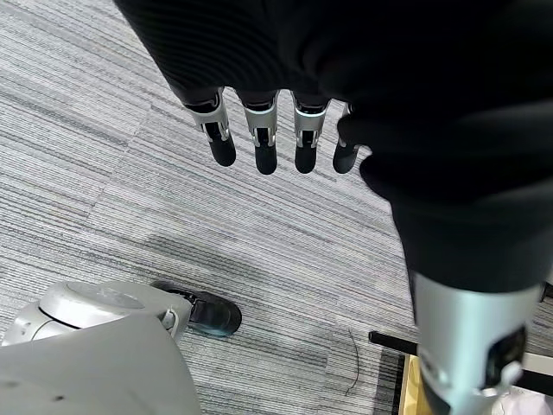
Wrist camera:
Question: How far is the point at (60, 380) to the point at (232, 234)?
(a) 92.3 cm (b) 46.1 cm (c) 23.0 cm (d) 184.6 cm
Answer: (b)

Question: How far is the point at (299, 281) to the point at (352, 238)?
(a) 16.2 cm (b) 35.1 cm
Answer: (a)

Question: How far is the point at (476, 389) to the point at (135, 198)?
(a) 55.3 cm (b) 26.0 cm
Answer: (a)

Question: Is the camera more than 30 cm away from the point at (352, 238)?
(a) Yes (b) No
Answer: (a)

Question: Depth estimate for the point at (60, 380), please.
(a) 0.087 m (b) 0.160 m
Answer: (a)

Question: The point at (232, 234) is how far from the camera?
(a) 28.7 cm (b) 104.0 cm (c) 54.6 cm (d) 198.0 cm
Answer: (c)

